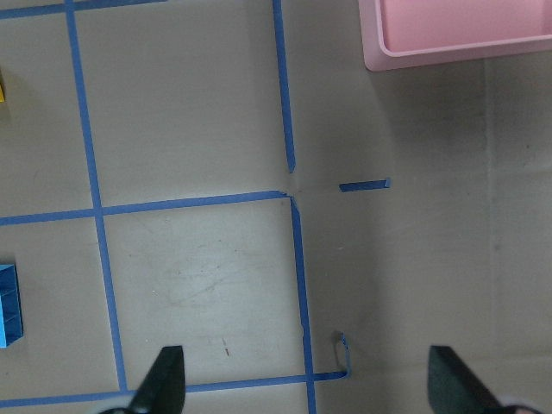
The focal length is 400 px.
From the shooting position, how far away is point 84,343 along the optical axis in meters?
0.509

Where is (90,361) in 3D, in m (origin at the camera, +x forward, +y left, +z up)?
(0.512, 0.241, -0.196)

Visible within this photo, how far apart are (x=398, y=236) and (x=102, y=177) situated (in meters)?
0.369

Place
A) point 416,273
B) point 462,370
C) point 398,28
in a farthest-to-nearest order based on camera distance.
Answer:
1. point 416,273
2. point 398,28
3. point 462,370

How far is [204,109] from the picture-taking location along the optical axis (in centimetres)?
47.7

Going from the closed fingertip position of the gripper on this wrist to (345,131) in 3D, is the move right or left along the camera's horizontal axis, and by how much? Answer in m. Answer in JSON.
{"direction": "right", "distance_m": 0.068}

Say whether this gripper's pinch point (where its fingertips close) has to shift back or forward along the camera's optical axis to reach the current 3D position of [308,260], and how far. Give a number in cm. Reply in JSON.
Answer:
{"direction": "forward", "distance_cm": 33.7}

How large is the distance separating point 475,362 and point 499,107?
32.1 cm

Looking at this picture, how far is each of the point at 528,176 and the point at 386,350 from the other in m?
0.277

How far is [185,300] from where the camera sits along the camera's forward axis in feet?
1.651

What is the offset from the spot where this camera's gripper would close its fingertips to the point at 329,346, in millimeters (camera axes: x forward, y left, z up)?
(350, -52, -118)

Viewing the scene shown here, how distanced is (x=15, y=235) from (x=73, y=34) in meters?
0.254

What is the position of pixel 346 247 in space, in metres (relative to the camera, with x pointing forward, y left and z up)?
(0.496, -0.084, -0.048)

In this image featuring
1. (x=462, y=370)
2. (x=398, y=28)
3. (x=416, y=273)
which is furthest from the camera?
(x=416, y=273)

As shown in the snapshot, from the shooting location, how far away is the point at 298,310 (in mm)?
505

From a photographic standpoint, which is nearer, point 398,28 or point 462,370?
point 462,370

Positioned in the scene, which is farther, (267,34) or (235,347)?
(235,347)

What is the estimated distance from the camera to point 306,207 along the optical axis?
0.490 m

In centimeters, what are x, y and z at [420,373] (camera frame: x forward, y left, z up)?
(51.4, -18.3, -21.1)

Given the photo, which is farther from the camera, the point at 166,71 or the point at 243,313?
the point at 243,313

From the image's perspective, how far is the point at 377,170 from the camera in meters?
0.485

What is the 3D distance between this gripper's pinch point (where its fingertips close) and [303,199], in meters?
0.336

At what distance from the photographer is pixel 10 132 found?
1.574ft

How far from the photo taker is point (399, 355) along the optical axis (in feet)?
1.676

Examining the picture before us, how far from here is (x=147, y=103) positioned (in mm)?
476

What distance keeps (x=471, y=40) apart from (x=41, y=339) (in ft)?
2.105

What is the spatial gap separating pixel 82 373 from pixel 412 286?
1.431ft
